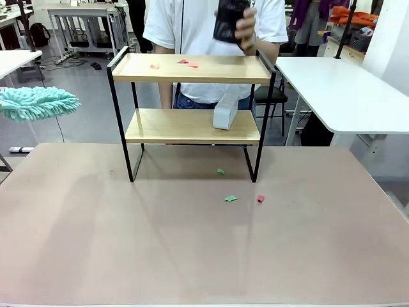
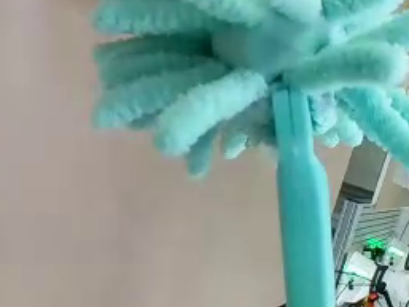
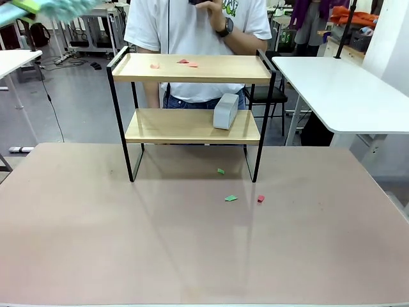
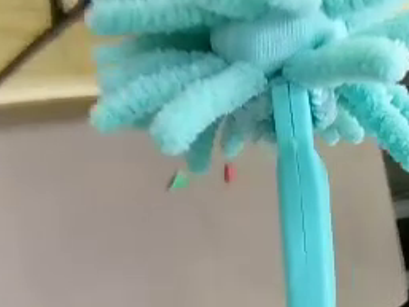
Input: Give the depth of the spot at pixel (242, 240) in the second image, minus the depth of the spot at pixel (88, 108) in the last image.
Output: 149 mm
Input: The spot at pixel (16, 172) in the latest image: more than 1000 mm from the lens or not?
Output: no
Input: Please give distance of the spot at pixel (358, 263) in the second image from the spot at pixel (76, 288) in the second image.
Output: 1847 mm
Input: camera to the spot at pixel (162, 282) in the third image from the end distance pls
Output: 666 mm
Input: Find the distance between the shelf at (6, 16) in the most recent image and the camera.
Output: 457 mm
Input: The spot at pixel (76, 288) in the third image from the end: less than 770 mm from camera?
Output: yes
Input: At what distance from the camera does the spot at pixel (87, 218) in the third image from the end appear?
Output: 517 mm
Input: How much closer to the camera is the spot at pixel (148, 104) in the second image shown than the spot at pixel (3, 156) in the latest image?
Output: 474 mm
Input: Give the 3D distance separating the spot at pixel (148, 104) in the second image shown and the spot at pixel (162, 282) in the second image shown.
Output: 565 mm
